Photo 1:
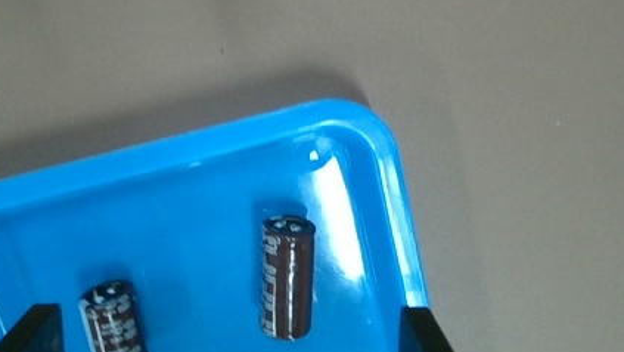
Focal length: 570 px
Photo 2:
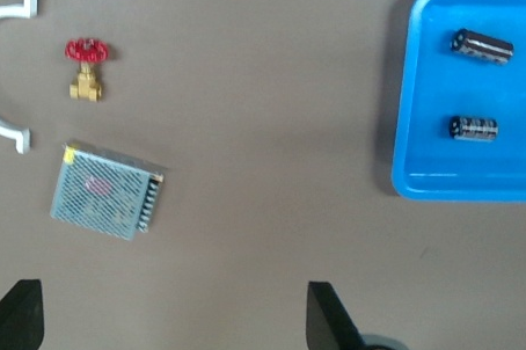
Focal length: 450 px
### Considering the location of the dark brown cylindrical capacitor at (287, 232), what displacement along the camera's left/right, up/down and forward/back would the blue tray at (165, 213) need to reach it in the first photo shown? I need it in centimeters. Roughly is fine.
7 cm right, then 1 cm down, then 2 cm back

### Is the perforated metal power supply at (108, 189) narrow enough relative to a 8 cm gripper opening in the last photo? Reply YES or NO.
NO

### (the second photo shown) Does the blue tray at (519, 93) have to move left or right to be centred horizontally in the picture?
left

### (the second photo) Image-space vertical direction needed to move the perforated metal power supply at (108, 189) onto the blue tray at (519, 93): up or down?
up

